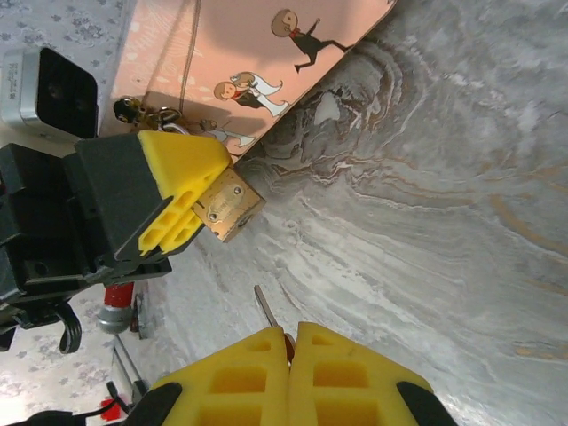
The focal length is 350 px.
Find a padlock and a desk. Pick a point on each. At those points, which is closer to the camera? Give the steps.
Padlock: pixel (230, 207), depth ≈ 17.0 cm
Desk: pixel (427, 205), depth ≈ 13.9 cm
Depths: 13.9 < 17.0
Closer to the camera: desk
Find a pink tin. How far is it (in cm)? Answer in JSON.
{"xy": [248, 53], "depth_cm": 15.5}
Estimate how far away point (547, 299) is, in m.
0.103
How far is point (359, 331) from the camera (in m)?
0.163
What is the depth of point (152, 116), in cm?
18.0
